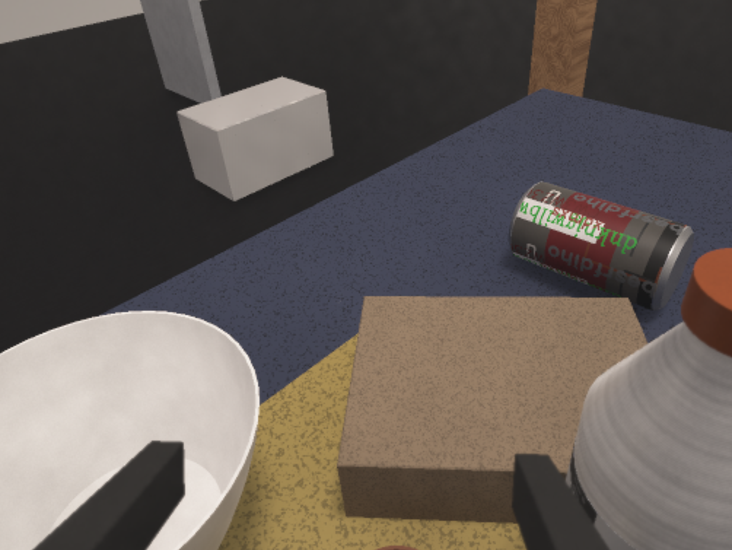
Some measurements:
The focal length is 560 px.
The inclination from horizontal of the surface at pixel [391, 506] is 90°.
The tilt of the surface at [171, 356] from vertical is 20°.
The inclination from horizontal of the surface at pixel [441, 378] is 0°.
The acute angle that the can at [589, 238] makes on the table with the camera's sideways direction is 42°.
